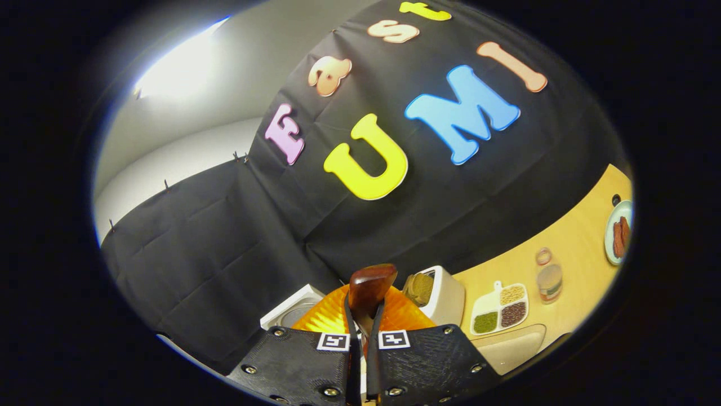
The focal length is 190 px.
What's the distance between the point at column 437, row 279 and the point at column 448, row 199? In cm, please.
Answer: about 30.5 cm
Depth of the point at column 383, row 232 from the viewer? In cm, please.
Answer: about 75.6 cm
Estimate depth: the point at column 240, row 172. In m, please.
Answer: about 0.888 m
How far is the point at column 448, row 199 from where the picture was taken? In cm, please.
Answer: about 57.0 cm
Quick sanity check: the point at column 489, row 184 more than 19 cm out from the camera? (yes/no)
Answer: yes
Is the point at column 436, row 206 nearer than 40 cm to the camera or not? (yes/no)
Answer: no
